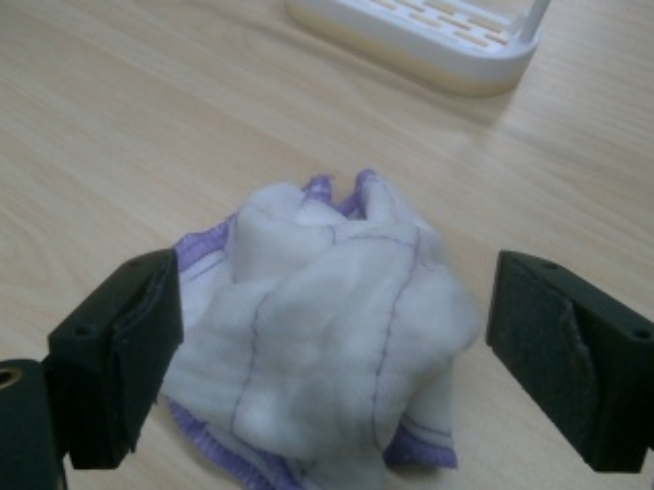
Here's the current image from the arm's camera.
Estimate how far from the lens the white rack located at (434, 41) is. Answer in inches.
10.0in
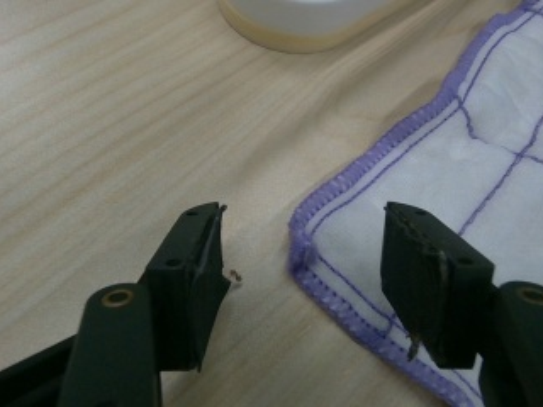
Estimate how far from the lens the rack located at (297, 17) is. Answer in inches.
5.5in
